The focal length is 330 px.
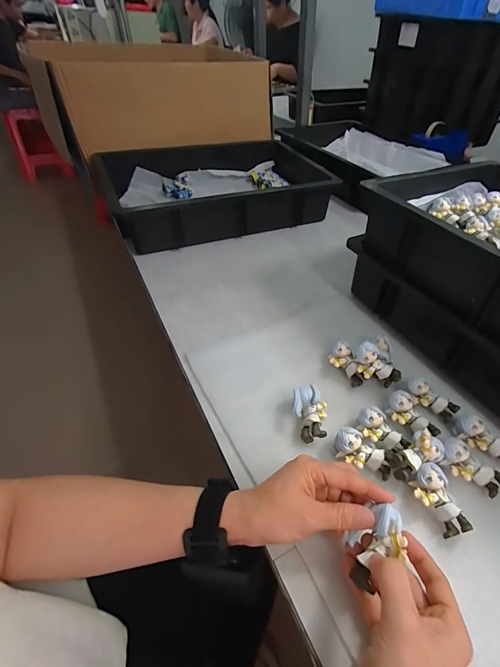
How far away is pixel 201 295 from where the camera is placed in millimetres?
559

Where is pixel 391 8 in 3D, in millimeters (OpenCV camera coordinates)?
(420, -947, 937)

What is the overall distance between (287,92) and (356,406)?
2057mm

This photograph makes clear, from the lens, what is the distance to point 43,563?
0.28 m

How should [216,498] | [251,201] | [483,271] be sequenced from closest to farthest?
[216,498] → [483,271] → [251,201]

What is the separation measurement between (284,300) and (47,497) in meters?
0.38

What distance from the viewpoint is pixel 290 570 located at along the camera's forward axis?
274 millimetres

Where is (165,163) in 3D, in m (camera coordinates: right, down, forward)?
(-0.185, -0.385, 0.781)

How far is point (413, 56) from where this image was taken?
3.082 feet

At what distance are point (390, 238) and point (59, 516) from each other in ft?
1.53

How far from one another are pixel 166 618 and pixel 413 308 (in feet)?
1.71

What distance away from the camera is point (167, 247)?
2.114 feet

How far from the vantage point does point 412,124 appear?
3.373 ft

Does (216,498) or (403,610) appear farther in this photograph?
(216,498)

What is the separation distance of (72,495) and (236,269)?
1.362ft

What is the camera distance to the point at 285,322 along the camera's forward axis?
49.8 cm

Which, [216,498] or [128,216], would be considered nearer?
[216,498]

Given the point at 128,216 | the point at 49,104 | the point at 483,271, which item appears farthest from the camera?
the point at 49,104

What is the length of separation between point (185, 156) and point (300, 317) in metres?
0.52

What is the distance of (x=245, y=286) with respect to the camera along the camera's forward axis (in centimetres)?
55.9

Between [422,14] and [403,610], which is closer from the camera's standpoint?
[403,610]

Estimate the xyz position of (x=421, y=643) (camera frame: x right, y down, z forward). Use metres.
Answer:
(0.102, 0.184, 0.181)

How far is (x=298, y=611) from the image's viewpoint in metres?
0.26
